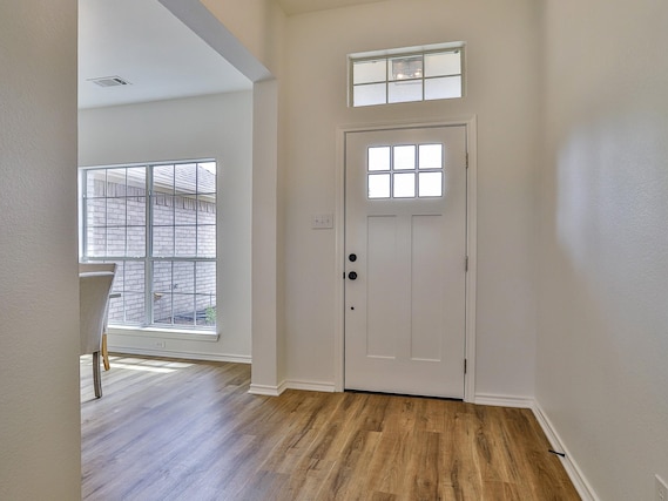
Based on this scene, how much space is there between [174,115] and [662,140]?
4.08 m

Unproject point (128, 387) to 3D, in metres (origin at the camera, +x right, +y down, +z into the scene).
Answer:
(-1.69, 1.13, 3.07)

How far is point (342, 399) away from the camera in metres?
2.78

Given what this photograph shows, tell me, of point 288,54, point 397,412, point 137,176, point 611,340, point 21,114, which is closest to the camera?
point 21,114

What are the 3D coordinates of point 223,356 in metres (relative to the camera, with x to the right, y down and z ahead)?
(-1.13, 1.09, 3.83)

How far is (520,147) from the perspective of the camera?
102 inches

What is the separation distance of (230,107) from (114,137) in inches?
57.5

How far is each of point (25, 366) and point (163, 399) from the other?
1.89 metres

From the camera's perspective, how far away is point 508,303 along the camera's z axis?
104 inches

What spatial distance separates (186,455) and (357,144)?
234 centimetres

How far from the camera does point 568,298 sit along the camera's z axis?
194cm

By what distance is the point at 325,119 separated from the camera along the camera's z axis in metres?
2.94

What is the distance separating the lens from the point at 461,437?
2207 mm

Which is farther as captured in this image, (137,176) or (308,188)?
(137,176)

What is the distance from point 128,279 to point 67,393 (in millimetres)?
3294

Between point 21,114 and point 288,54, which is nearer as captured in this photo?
point 21,114

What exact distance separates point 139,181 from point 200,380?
2.41m

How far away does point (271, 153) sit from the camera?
287cm

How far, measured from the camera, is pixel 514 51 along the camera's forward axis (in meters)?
2.61

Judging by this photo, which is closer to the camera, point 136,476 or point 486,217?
point 136,476

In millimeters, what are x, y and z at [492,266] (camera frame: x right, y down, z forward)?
(1137, 118, 2657)

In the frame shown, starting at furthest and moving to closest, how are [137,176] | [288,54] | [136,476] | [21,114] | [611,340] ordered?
[137,176] > [288,54] > [136,476] > [611,340] > [21,114]

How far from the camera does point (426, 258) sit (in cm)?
277
